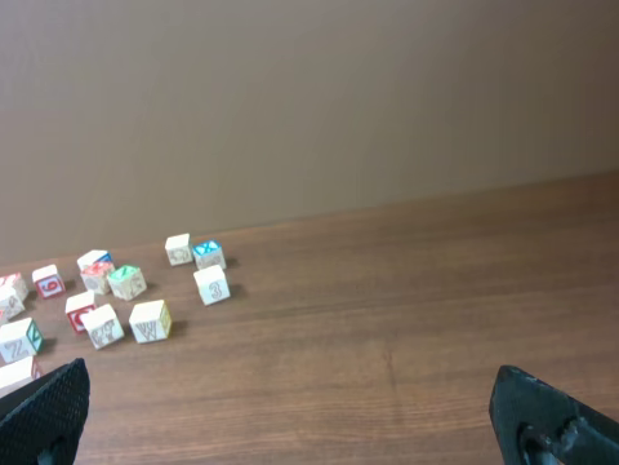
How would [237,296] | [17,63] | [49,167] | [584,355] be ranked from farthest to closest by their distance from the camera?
[49,167] → [17,63] → [237,296] → [584,355]

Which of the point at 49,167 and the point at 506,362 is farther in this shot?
the point at 49,167

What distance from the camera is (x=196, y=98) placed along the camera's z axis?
0.55 metres

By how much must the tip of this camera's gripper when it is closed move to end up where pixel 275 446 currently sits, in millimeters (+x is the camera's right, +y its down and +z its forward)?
(-20, 116, 198)

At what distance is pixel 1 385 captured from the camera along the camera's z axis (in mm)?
343

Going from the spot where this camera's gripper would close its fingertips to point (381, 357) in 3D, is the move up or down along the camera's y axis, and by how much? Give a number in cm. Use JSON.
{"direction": "down", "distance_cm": 7.0}

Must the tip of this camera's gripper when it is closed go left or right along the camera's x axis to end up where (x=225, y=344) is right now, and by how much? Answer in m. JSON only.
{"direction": "left", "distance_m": 0.076}

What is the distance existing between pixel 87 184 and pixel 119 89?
0.491 ft

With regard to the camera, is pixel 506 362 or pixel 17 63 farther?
pixel 17 63

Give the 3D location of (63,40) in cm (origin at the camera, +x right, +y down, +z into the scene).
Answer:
(-31.2, -24.3, 51.2)

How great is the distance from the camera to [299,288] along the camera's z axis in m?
0.46

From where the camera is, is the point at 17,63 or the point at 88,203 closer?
the point at 17,63

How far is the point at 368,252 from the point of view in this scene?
0.52 metres

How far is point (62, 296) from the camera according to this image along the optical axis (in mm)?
526

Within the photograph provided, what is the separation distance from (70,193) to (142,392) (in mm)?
377

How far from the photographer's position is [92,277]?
50.4 cm

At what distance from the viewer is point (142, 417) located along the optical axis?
33.0cm

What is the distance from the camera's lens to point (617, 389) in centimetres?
29.7

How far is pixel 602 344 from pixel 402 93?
0.37 m

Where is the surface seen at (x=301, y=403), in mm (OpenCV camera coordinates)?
(-7, 132, 322)

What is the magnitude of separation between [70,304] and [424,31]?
21.02 inches

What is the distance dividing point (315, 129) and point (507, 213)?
0.903 ft

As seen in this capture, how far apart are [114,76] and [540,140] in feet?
1.94

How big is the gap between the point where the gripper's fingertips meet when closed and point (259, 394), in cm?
26.3

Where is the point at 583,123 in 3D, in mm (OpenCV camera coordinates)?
(381, -152, 595)

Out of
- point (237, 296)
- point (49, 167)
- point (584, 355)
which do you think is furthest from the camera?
point (49, 167)

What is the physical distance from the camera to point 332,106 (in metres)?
0.57
